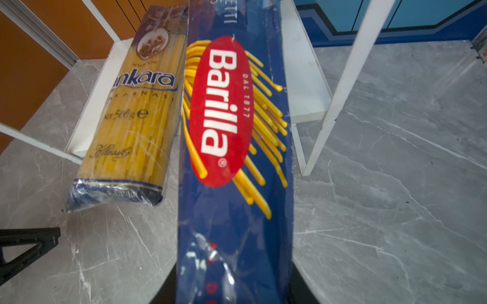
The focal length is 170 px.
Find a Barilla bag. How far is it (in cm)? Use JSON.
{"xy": [236, 165], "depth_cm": 6.5}
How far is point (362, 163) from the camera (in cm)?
28.9
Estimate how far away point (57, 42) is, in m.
0.593
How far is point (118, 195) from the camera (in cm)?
12.9
